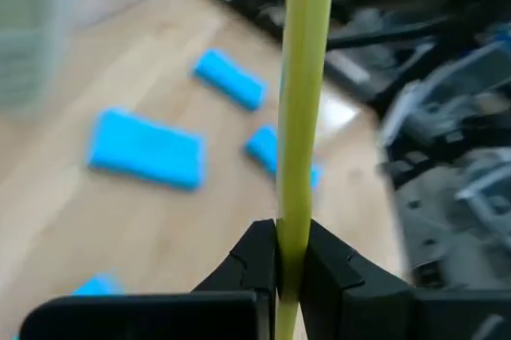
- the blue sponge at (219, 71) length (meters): 0.108
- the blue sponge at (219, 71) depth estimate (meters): 0.441
